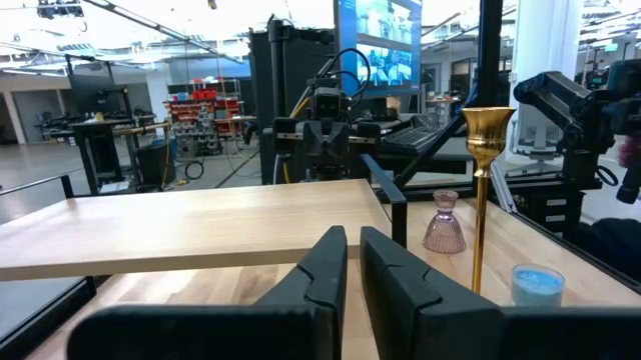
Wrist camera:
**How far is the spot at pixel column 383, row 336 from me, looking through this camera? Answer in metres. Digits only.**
0.080

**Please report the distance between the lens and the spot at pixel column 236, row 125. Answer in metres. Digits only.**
4.414

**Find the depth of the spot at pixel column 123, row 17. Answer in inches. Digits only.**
153.6

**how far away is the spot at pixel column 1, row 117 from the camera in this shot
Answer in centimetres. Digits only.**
405.9

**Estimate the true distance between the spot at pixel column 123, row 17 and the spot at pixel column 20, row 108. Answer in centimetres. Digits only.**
177.6

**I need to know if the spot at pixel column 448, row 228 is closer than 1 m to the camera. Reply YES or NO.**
YES

